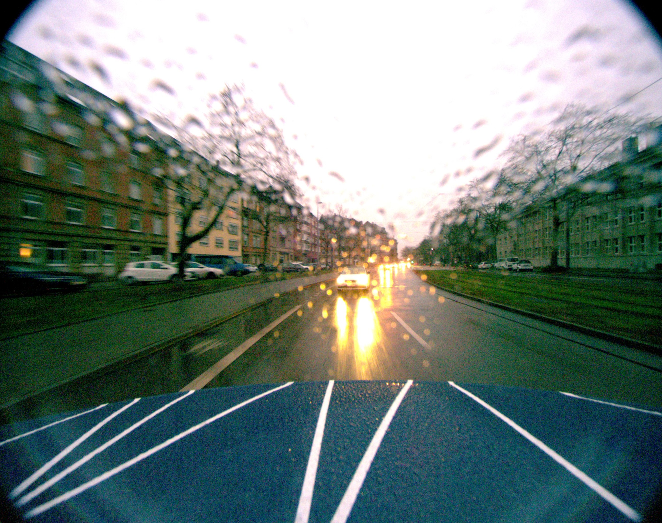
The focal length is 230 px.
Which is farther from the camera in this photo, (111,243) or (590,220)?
(590,220)

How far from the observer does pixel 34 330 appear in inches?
217

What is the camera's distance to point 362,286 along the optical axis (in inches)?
524

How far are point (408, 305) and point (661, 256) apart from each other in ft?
112

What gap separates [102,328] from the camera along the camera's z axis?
19.1 ft

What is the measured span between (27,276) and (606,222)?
53.5 metres

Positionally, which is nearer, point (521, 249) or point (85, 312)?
point (85, 312)

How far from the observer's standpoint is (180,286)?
441 inches

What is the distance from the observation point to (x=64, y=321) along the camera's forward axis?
241 inches

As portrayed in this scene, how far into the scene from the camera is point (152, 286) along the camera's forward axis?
47.2ft

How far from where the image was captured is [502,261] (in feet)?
118

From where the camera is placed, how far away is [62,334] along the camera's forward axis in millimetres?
5423

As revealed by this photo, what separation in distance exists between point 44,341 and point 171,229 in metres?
27.4

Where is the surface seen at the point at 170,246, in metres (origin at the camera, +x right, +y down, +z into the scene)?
(-19.43, -2.10, 27.88)

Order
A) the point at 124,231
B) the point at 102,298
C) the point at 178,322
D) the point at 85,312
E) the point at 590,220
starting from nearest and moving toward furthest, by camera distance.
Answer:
the point at 178,322
the point at 85,312
the point at 102,298
the point at 124,231
the point at 590,220

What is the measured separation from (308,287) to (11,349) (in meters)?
13.0

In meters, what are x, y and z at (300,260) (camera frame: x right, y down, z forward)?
(-8.75, -1.08, 63.22)

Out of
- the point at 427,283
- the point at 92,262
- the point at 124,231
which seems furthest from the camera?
the point at 124,231

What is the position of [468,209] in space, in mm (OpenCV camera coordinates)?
(25484, -10197, 43523)

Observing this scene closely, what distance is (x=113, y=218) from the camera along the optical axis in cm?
2246

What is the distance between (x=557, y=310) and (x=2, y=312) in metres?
15.9

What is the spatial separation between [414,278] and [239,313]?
1719 centimetres

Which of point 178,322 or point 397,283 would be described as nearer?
point 178,322
